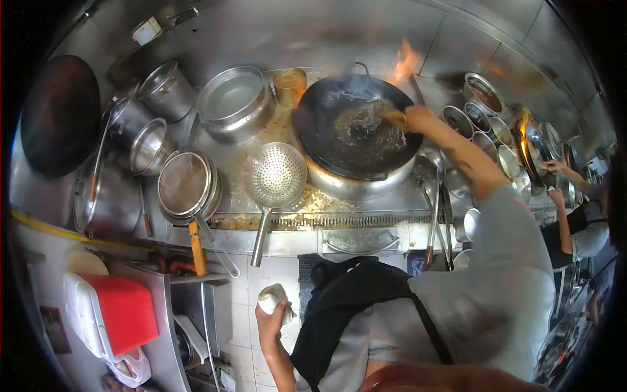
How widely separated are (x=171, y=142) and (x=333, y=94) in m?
0.793

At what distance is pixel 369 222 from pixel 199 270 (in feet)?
2.045

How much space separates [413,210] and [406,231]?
6.35 inches

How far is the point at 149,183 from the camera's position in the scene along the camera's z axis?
735mm

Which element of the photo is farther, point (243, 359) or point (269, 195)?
point (243, 359)

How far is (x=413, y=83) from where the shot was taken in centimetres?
88.6

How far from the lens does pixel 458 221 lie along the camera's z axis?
67.2cm

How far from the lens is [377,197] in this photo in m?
0.782

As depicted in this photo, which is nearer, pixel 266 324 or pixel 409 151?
pixel 266 324

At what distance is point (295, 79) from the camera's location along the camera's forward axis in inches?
30.92

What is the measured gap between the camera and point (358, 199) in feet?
2.553

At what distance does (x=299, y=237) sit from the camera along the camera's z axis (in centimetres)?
68.0

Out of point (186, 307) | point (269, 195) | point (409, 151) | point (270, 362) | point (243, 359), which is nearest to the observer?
point (270, 362)

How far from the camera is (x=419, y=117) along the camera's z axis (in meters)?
0.424

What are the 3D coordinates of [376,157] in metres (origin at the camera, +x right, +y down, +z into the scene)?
(0.208, -0.145, 0.656)

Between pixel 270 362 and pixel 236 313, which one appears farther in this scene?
pixel 236 313

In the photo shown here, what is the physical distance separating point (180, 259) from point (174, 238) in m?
0.661

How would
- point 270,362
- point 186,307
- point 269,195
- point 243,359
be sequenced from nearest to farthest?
point 270,362, point 269,195, point 186,307, point 243,359

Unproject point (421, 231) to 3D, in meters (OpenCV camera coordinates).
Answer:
(0.381, 0.116, 0.648)

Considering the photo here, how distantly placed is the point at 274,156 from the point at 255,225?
27.5 cm

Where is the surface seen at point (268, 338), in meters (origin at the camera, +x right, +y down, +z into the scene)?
(-0.109, 0.320, 0.371)

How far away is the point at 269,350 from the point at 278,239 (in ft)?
1.265

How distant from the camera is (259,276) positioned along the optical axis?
1.383 metres
